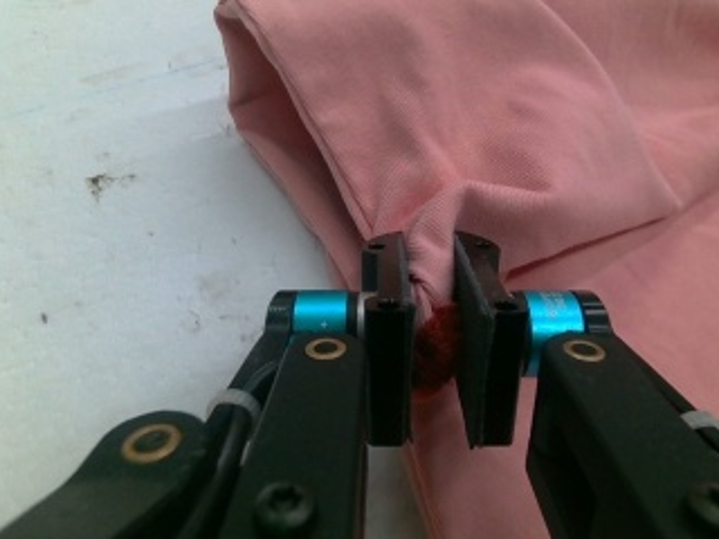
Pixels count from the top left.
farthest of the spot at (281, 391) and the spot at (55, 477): The spot at (55, 477).
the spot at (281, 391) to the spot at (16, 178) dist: 125 millimetres.
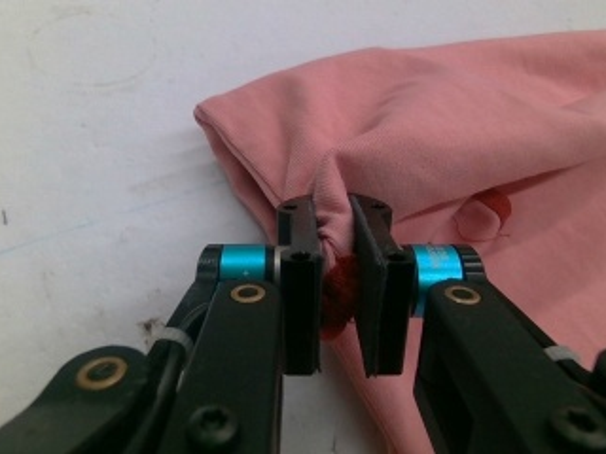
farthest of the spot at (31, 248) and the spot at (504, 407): The spot at (31, 248).
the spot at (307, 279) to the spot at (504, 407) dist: 39 millimetres.
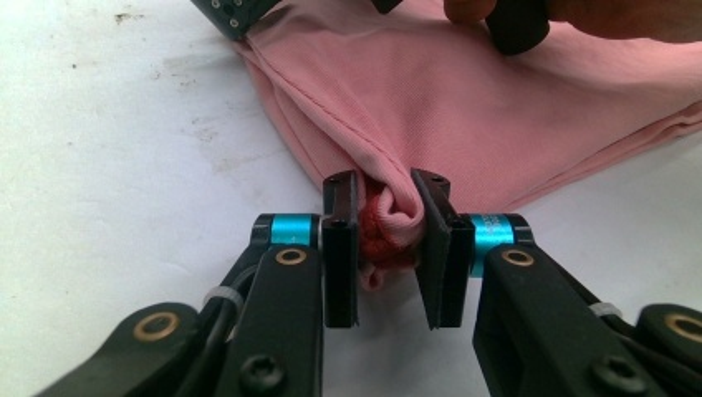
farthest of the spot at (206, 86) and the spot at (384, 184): The spot at (206, 86).
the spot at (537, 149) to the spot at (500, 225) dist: 61 millimetres.
